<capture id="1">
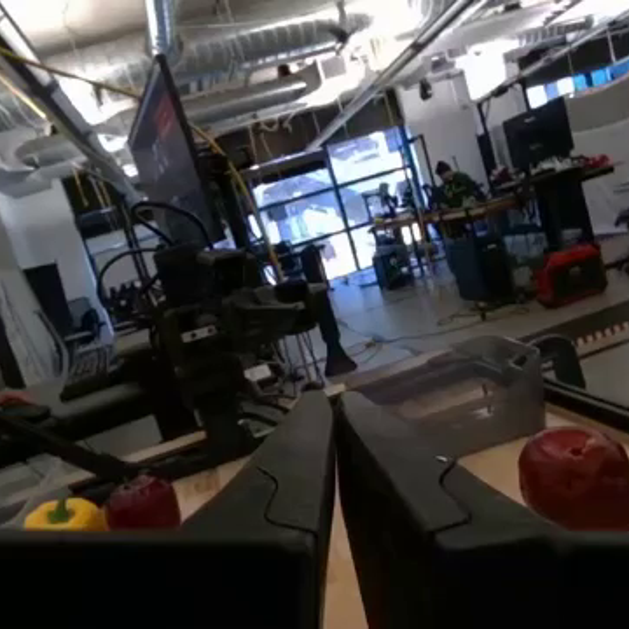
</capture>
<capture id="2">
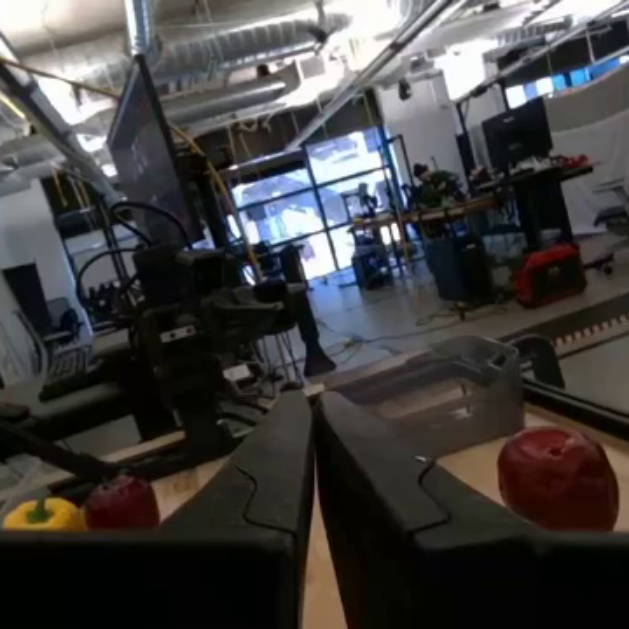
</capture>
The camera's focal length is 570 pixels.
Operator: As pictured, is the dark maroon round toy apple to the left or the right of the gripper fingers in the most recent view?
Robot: Right.
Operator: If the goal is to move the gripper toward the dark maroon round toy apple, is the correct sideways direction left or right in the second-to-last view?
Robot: Right.
